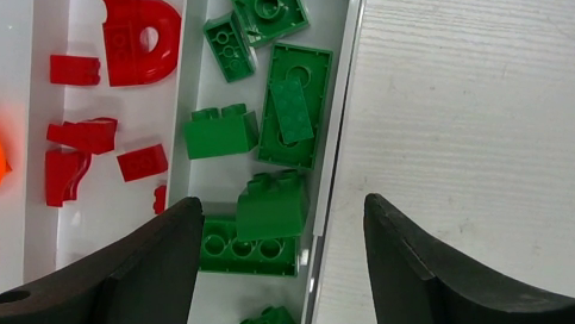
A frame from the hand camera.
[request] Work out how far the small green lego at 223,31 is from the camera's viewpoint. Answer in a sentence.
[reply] The camera's distance to the small green lego at 223,31 comes out to 24.4 centimeters.
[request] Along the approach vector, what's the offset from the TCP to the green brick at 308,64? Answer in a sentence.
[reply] The approach-axis offset between the TCP and the green brick at 308,64 is 10.8 centimeters.
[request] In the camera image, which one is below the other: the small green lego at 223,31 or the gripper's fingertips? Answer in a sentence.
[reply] In the camera image, the gripper's fingertips are below the small green lego at 223,31.
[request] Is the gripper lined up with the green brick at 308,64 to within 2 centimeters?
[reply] No
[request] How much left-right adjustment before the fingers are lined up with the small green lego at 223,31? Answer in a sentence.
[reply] The arm's lateral step to align the jaws with the small green lego at 223,31 is 3.3 centimeters left.
